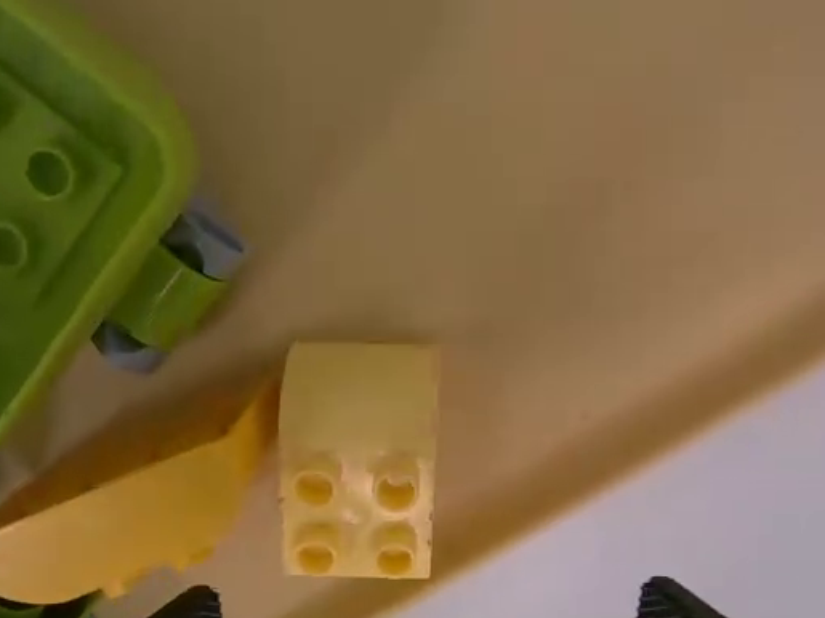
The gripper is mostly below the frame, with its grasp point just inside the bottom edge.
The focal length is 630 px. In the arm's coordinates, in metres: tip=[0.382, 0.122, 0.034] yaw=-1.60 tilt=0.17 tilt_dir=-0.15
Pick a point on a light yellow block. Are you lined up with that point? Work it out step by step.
Light yellow block: at (356, 401)
Where the gripper would land: (427, 509)
Gap right in the image ≈ -0.015 m
Gap up in the image ≈ 0.023 m
Image right, in the arm's axes = (cos(yaw), sin(yaw)) = (cos(-1.60), sin(-1.60)) = (-0.029, -1.000)
Image up, in the arm's axes = (-sin(yaw), cos(yaw)) = (1.000, -0.029)
Move = gap right * image right + gap up * image up = -0.015 * (-0.029, -1.000) + 0.023 * (1.000, -0.029) = (0.023, 0.014) m
New position = tip + move = (0.382, 0.122) + (0.023, 0.014) = (0.405, 0.136) m
Length of the move = sqrt(0.023^2 + 0.014^2) = 0.027 m
Lined up (within 0.02 m)? 0.027 >= 0.02, so no
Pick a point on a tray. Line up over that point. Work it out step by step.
Tray: at (636, 207)
Where the gripper would land: (427, 509)
Gap right in the image ≈ 0.044 m
Gap up in the image ≈ 0.060 m
Image right, in the arm's axes = (cos(yaw), sin(yaw)) = (cos(-1.60), sin(-1.60)) = (-0.029, -1.000)
Image up, in the arm's axes = (-sin(yaw), cos(yaw)) = (1.000, -0.029)
Move = gap right * image right + gap up * image up = 0.044 * (-0.029, -1.000) + 0.060 * (1.000, -0.029) = (0.059, -0.046) m
New position = tip + move = (0.382, 0.122) + (0.059, -0.046) = (0.441, 0.076) m
Length of the move = sqrt(0.059^2 + (-0.046)^2) = 0.075 m
Lined up already (within 0.02 m)? 0.075 >= 0.02, so no
